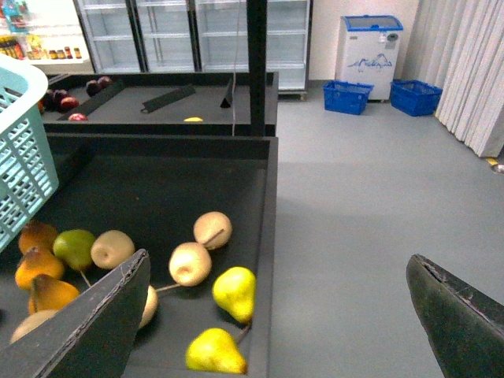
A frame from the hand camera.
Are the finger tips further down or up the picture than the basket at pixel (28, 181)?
down

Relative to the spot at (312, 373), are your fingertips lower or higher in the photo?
higher

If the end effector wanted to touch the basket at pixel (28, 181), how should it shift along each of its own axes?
left: 30.9 centimetres; down: 12.6 centimetres; forward: 29.1 centimetres

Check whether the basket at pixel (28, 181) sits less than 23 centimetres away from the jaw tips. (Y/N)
N

